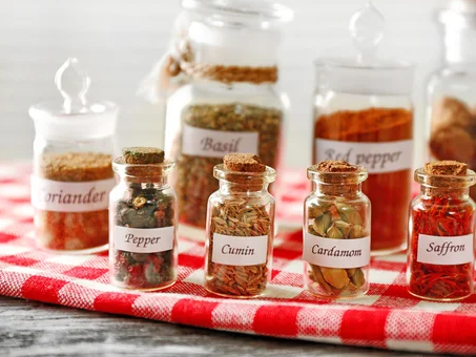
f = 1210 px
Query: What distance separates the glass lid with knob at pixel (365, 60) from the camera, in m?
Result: 0.563 m, roughly.
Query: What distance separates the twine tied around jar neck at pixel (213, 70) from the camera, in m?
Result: 0.559 m, roughly.
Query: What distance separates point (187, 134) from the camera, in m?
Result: 0.557 m, roughly.
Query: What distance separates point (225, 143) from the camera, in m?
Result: 0.552 m, roughly.
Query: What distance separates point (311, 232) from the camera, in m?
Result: 0.493 m, roughly.
